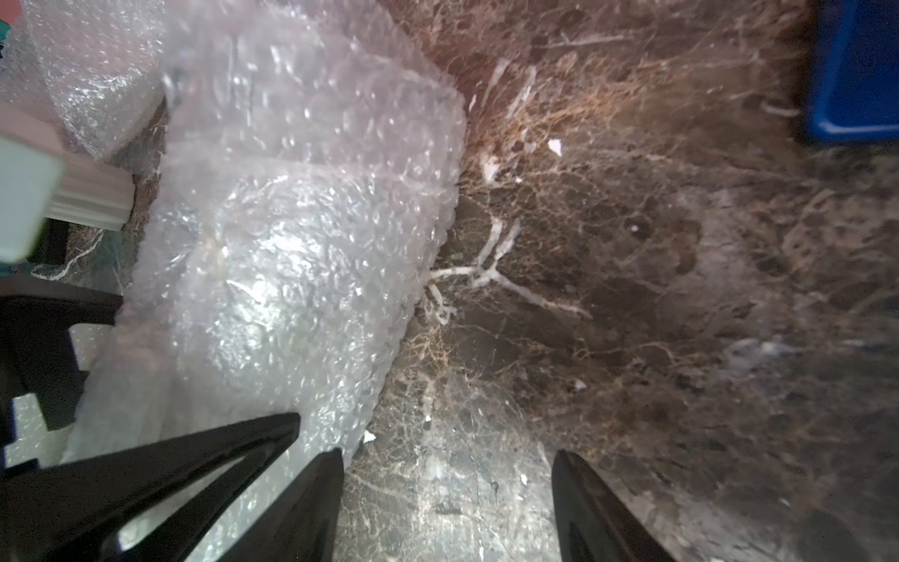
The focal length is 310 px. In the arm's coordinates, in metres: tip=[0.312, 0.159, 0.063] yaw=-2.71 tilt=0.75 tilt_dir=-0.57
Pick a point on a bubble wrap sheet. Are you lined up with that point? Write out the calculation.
Bubble wrap sheet: at (301, 213)
Spot straight below the gripper: (497, 427)
Error right in the picture ~ -0.049 m
Error up in the picture ~ 0.077 m
Picture right, in the arm's axes = (cos(yaw), sin(yaw)) = (cos(-2.71), sin(-2.71)) = (-0.908, -0.418)
Picture up, in the arm's axes = (-sin(yaw), cos(yaw)) = (0.418, -0.908)
Move = error right * picture right + error up * picture up = -0.049 * (-0.908, -0.418) + 0.077 * (0.418, -0.908) = (0.077, -0.049) m
Target = tip + move = (0.312, 0.159) + (0.077, -0.049) = (0.389, 0.110) m
Length of the move = sqrt(0.077**2 + (-0.049)**2) = 0.091 m
Lined up (within 0.02 m)? 0.091 >= 0.02, so no
